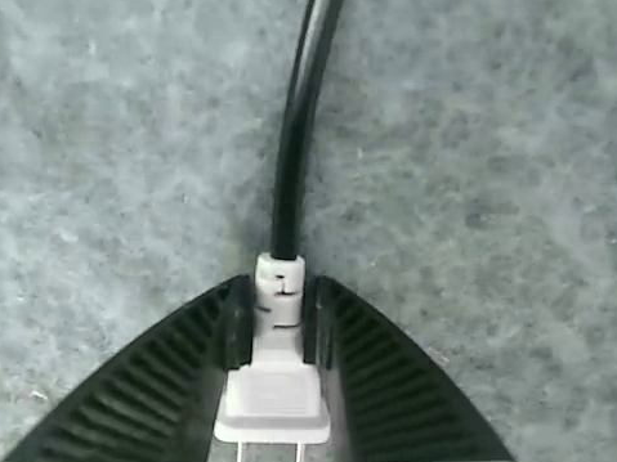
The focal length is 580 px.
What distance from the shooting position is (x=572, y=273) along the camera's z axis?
126 millimetres

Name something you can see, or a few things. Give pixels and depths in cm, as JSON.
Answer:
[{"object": "white plug", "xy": [273, 398], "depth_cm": 12.4}]

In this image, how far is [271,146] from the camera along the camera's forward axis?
0.11m

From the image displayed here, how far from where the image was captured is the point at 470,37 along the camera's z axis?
10.3cm

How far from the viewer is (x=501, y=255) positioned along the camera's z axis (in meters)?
0.12

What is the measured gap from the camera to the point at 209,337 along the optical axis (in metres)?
0.11

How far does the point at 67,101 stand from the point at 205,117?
26 millimetres

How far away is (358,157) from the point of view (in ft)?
0.37

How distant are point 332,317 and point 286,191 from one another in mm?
26

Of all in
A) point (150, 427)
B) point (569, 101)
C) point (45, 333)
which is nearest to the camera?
point (150, 427)

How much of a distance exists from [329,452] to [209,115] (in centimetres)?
8.8

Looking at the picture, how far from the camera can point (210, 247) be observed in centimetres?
12.2

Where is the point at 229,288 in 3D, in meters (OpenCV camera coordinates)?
(-0.016, 0.012, 0.120)

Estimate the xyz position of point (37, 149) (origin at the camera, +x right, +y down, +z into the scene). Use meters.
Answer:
(-0.053, -0.016, 0.111)

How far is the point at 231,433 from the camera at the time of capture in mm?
124

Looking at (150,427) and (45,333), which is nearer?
(150,427)

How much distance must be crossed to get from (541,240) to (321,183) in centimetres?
4.7

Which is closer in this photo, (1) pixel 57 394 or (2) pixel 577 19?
(2) pixel 577 19
